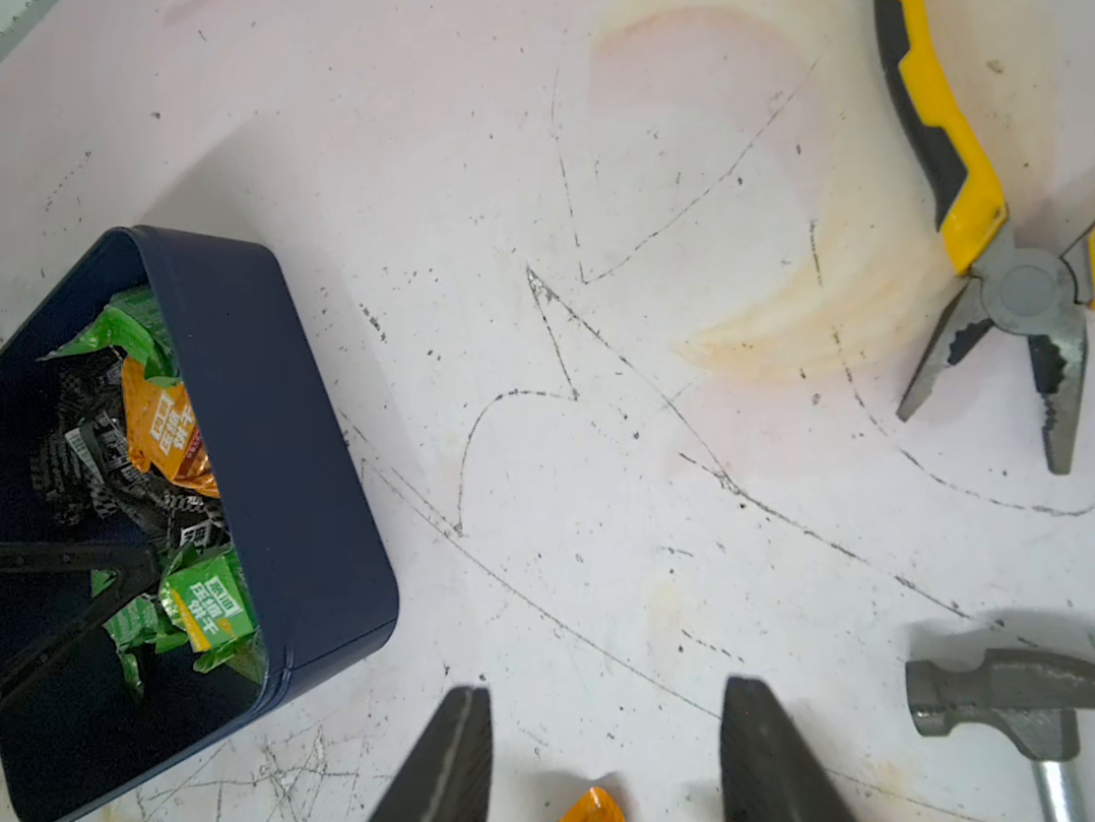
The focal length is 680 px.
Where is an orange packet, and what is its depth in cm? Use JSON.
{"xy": [164, 435], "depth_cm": 27.2}
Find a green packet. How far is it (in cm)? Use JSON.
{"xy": [129, 325], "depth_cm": 27.5}
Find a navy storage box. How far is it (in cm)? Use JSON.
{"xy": [82, 744], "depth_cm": 31.7}
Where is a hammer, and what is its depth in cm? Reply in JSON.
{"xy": [1024, 693], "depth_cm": 17.3}
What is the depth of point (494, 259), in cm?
26.5
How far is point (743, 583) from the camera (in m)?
0.220
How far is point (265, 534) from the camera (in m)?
0.240
